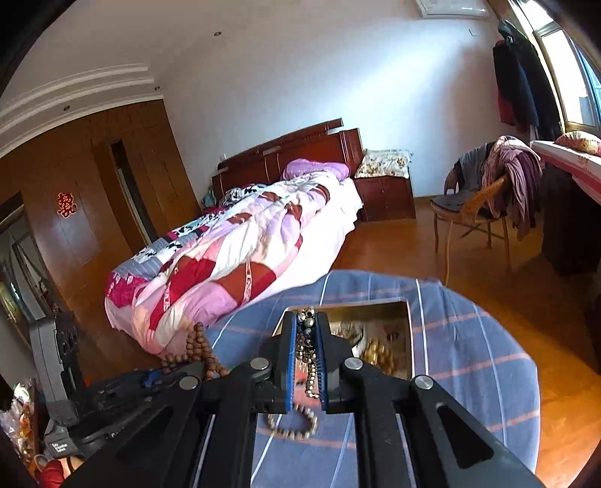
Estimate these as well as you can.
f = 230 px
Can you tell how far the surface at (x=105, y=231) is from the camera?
Looks like 207.4 centimetres.

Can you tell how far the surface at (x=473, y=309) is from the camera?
Looks like 27.3 centimetres.

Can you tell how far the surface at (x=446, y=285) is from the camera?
Looks like 110.5 centimetres.

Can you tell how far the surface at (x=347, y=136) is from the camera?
Looks like 196.4 centimetres.

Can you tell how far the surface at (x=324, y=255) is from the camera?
Looks like 128.3 centimetres.

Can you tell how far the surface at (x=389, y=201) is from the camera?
Looks like 195.2 centimetres.

